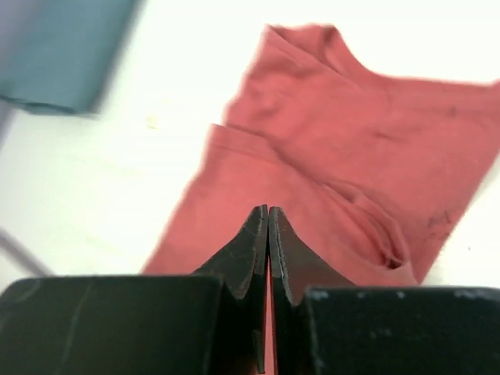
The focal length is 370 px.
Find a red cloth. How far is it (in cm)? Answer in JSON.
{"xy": [372, 161], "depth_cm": 35.5}
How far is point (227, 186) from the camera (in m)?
0.407
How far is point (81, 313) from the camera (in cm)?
3.2
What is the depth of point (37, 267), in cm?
49.1
